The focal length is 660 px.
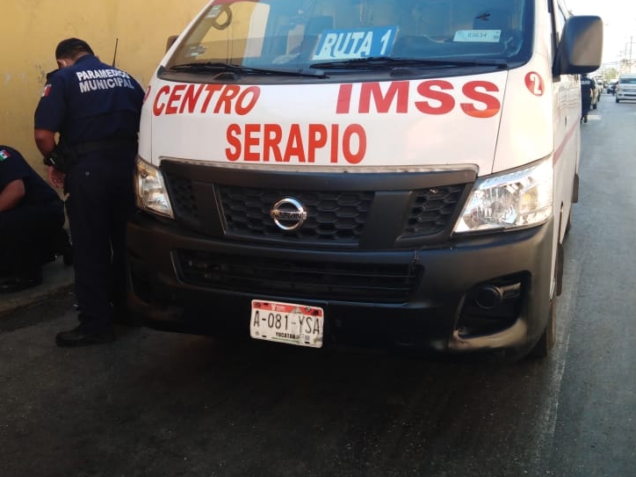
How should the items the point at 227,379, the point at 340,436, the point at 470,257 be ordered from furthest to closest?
1. the point at 227,379
2. the point at 340,436
3. the point at 470,257

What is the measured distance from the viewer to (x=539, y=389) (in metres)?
3.28

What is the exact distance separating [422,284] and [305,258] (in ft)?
1.50

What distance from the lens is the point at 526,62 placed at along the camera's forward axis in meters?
2.76

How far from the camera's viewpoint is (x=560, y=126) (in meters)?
3.35

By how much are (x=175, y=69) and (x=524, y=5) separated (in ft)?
5.72

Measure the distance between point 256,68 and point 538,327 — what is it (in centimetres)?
170

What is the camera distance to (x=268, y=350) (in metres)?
3.75

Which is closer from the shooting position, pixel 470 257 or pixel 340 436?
pixel 470 257

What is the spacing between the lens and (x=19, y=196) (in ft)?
15.4

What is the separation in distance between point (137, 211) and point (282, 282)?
84 centimetres

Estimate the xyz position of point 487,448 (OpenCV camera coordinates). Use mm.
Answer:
(704, 866, 2803)

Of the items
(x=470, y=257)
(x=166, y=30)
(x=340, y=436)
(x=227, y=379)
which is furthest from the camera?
(x=166, y=30)

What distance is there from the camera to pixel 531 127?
2616mm

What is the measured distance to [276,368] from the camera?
3.54 metres

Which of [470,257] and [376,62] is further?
[376,62]

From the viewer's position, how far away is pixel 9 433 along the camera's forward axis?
298 centimetres

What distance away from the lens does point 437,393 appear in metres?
3.26

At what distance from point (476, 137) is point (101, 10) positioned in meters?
4.82

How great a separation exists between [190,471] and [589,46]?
2.57 meters

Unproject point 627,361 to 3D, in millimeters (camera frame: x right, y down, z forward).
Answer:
(1669, 659, 3619)

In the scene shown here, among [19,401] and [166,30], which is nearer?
[19,401]

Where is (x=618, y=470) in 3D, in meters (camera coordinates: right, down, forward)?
(1.18, 0.90, 2.65)
